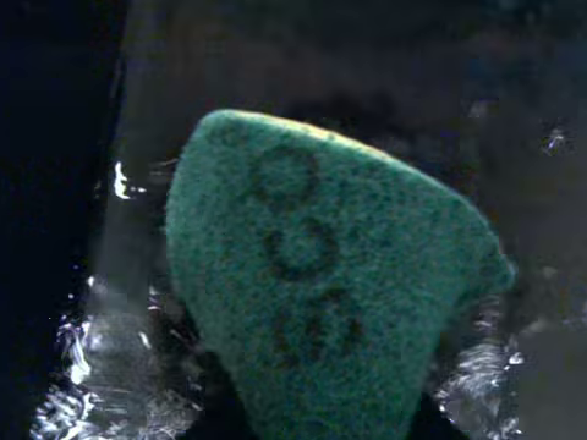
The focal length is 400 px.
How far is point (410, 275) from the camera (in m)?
0.070
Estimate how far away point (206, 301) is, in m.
0.073
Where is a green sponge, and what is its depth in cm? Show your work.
Location: (335, 254)
Endpoints: (172, 187), (428, 364)
Apparent size = sqrt((428 - 172)^2 + (364 - 187)^2) = 311 px
Real size ≈ 5.8 cm
Depth = focal length * real size / apparent size = 400 * 5.8 / 311 = 7.5 cm
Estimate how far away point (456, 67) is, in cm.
8.5
